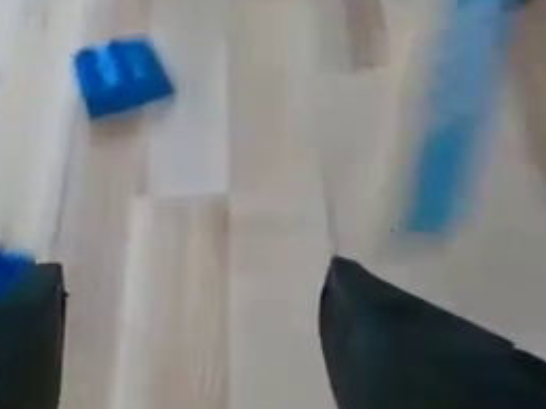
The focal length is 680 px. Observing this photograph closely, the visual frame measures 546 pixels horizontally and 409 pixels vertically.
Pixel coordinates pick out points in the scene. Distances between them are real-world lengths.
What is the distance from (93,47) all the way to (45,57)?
0.157 feet

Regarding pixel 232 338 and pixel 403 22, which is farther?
pixel 403 22

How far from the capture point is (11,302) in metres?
0.085

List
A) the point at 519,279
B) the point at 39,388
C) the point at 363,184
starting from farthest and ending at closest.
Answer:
the point at 363,184 → the point at 519,279 → the point at 39,388

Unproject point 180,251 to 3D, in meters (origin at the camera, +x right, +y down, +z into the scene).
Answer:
(-0.041, 0.021, 0.297)

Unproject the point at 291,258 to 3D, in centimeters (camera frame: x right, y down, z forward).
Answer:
(0.6, 2.2, 29.8)

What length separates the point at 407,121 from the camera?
0.350m

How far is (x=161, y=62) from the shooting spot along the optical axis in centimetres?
37.2

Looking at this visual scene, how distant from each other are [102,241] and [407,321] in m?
0.230

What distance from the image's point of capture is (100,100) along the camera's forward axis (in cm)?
33.7

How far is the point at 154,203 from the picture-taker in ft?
1.026

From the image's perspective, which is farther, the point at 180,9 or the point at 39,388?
the point at 180,9

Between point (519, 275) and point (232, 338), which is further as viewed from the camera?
point (519, 275)

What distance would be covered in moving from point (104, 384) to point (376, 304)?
19.2cm

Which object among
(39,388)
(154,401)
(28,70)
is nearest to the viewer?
(39,388)

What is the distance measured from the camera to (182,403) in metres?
0.256

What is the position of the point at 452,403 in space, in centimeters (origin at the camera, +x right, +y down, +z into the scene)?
(1.8, 2.0, 7.6)

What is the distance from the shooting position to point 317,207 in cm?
31.5

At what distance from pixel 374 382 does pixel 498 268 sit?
222 millimetres

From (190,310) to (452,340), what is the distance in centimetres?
20.6

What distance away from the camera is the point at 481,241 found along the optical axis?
0.308 m

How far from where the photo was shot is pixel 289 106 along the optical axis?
35.4cm

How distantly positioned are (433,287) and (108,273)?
13.2 centimetres
